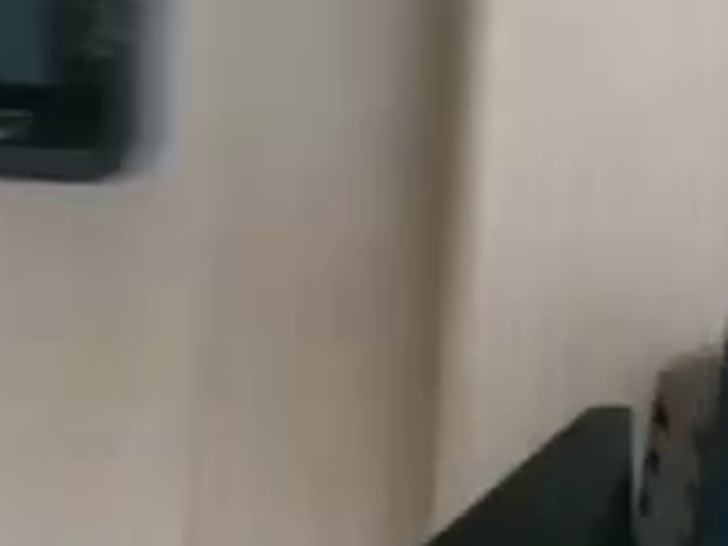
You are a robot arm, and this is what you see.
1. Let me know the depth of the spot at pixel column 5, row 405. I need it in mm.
223 millimetres
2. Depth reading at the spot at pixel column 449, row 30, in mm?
231 millimetres
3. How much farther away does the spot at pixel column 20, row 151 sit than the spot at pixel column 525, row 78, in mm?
30 millimetres
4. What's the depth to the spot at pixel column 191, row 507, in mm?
229 millimetres
